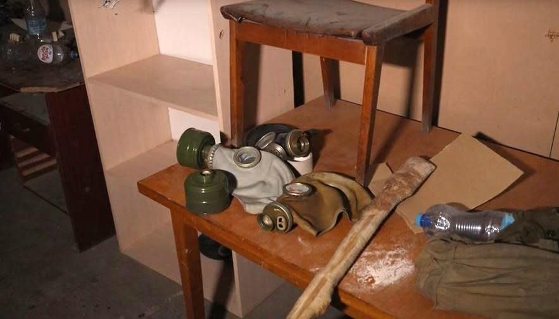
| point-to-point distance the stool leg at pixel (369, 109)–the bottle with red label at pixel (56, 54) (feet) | 4.7 |
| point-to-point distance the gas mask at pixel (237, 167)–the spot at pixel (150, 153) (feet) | 3.1 |
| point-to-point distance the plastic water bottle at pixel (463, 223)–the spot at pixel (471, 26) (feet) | 2.2 |
